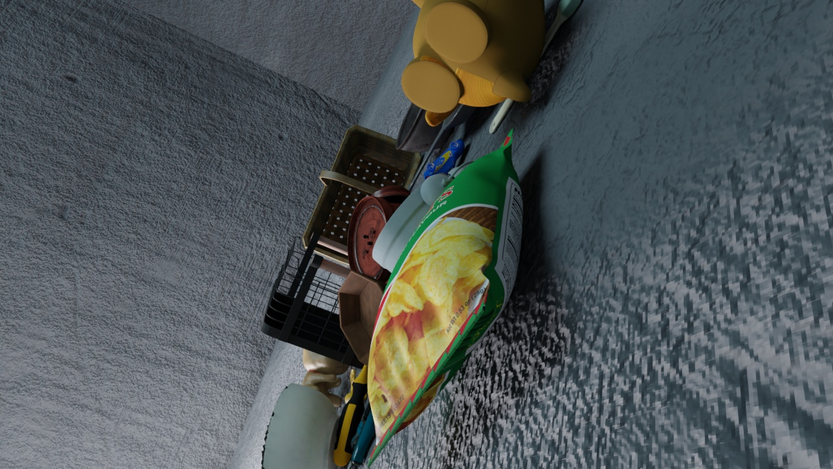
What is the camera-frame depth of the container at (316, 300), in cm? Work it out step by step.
Opposite edges: (317, 231), (317, 353)
Physical span parallel to the image plane ≈ 18.9 cm
Span in pixels = 353 - 231 = 122 px
Focal length ≈ 600 px
Depth = focal length × physical span / span in pixels = 600 × 18.9 / 122 = 93.0 cm
